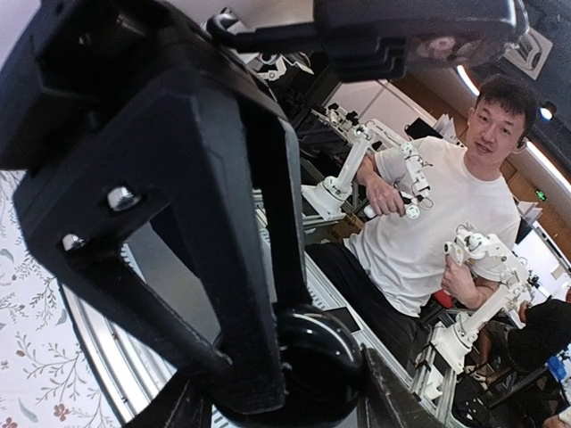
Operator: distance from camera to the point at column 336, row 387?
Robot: approx. 75 mm
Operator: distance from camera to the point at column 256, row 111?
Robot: approx. 84 mm
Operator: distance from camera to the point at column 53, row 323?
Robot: approx. 280 mm
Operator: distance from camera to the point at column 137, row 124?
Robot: approx. 45 mm
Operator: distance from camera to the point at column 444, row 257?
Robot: approx. 857 mm
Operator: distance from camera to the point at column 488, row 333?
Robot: approx. 2143 mm
